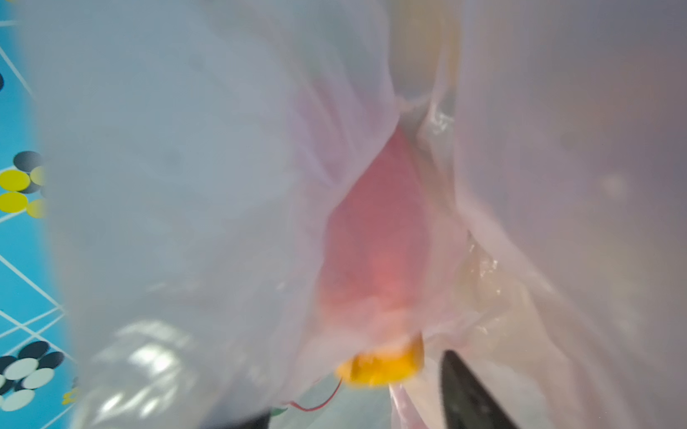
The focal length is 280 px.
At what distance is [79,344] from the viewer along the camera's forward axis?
0.405 meters

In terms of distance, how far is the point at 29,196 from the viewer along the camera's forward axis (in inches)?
16.29

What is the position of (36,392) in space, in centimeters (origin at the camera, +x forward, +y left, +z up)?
(51.7, 55.1, -29.6)

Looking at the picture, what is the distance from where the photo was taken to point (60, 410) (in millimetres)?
561

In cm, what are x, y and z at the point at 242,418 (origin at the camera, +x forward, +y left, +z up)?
(8.8, 3.1, -5.9)

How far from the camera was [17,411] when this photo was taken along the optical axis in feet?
1.673

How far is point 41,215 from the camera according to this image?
0.426 metres

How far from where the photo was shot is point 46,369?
0.513 m

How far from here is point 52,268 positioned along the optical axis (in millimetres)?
459

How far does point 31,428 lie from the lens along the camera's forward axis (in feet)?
1.769

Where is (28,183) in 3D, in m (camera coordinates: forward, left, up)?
(0.408, 0.451, 0.041)

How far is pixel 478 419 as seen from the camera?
0.212 ft
